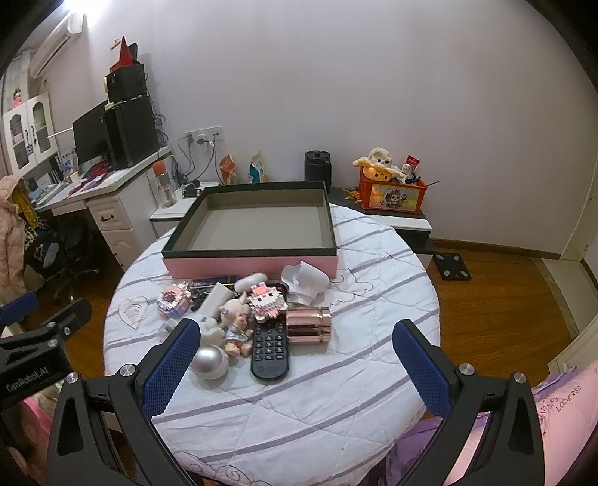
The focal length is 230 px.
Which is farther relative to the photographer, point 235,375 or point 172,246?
point 172,246

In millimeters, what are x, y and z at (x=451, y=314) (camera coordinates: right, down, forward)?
(883, 324, 1053)

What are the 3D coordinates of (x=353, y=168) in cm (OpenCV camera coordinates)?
(32.8, -49.2, 120.1)

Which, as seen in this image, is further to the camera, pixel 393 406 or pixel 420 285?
pixel 420 285

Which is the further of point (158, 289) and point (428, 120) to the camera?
point (428, 120)

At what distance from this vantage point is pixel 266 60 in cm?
83.8

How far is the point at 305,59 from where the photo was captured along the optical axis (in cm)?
82.6

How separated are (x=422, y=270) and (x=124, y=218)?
3.993 ft

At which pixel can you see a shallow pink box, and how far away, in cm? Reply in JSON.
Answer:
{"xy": [250, 264], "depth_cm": 33.8}

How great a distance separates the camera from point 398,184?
98.3 centimetres

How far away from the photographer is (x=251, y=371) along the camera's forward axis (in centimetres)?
24.7

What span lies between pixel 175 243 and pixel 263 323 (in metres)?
0.22

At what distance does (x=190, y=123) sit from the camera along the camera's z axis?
1.09m

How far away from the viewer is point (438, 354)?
0.239 feet

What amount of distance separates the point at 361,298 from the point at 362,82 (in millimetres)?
1113

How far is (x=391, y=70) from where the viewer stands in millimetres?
803

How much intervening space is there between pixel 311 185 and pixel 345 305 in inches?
11.44

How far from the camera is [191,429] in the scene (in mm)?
186
